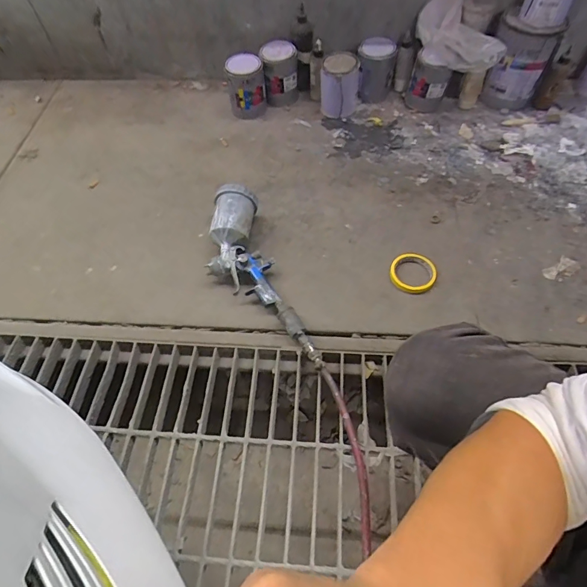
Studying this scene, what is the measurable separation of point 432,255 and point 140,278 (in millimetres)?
632

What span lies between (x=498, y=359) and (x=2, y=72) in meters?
1.663

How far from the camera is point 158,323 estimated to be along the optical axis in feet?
2.655

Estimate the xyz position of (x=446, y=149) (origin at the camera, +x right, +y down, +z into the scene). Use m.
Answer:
(0.408, -0.384, 1.056)

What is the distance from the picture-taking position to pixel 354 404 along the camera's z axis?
99.7cm

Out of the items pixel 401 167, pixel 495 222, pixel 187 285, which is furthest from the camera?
pixel 401 167

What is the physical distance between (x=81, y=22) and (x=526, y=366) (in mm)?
1419

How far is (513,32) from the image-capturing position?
3.247 ft

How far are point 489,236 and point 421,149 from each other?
12.93 inches

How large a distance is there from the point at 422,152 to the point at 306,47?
17.81 inches

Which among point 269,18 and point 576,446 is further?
point 269,18

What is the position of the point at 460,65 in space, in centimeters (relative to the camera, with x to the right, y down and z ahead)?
(42.1, -57.5, 99.9)

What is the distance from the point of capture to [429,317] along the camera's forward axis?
79.4 cm

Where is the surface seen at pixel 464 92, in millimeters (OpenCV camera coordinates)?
(484, -567, 1114)

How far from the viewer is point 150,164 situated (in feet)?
3.690

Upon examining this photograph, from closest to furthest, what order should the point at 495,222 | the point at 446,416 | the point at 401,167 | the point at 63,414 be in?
the point at 446,416 < the point at 63,414 < the point at 495,222 < the point at 401,167

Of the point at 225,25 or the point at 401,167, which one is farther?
the point at 225,25

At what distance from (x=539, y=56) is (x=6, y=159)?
1.485 meters

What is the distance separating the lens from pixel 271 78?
44.34 inches

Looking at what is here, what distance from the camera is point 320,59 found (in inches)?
42.77

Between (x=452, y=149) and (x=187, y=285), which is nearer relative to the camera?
(x=187, y=285)

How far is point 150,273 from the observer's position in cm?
83.2

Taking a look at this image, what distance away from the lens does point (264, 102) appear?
112.2 cm
